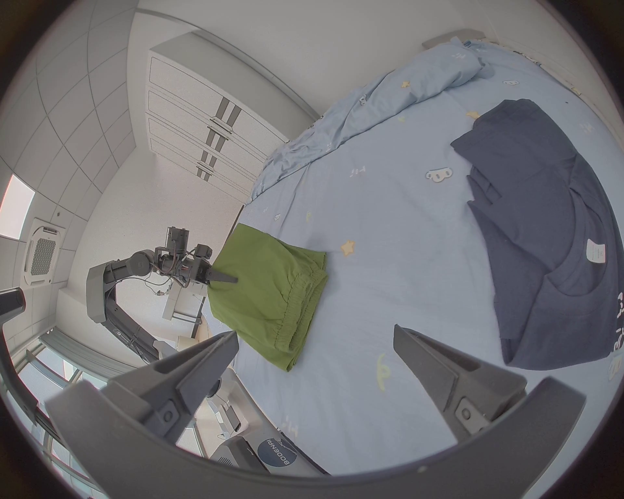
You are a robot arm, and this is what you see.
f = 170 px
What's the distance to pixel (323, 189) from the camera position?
approx. 0.5 meters
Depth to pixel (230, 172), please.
approx. 1.8 meters
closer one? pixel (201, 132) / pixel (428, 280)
pixel (428, 280)
